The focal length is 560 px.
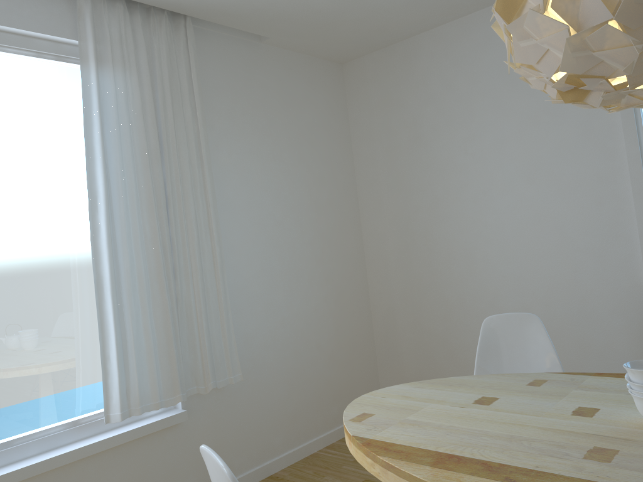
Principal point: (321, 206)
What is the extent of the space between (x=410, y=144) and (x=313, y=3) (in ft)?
4.07

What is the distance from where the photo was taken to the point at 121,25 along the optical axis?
2884 millimetres

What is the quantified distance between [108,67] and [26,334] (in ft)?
4.39

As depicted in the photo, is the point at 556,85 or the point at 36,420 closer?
the point at 556,85

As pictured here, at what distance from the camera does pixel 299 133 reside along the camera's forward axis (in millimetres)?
3876

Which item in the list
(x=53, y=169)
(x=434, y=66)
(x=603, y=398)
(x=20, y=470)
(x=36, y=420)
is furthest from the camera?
(x=434, y=66)

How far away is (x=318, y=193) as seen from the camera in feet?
12.9

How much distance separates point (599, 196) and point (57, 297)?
2.89m

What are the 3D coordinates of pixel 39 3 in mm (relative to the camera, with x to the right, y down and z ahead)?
(-1344, -965, 2646)

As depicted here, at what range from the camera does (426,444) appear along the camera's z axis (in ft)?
5.20

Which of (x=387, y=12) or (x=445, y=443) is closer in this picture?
(x=445, y=443)

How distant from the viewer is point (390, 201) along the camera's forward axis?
407 centimetres

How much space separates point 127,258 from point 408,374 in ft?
7.38

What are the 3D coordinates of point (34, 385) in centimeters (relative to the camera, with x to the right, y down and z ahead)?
(-129, 81, 250)

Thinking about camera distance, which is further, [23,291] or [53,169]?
[53,169]

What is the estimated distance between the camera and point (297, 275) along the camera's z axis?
3.68 metres

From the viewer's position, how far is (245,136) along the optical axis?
350 cm

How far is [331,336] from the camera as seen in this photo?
3.84 m

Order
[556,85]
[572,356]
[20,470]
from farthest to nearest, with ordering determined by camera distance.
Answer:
[572,356]
[20,470]
[556,85]

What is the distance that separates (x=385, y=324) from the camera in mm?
4123

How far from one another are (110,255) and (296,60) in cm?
199

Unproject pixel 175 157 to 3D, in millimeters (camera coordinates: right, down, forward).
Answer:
(-791, -261, 3012)

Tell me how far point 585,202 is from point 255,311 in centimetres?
203
